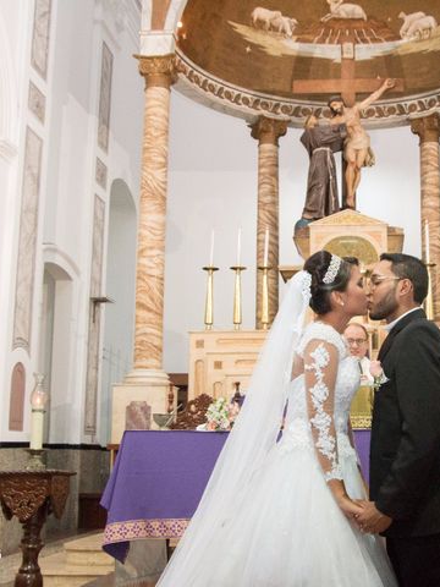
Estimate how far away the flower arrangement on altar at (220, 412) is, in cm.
572.3
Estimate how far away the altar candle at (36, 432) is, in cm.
507.0
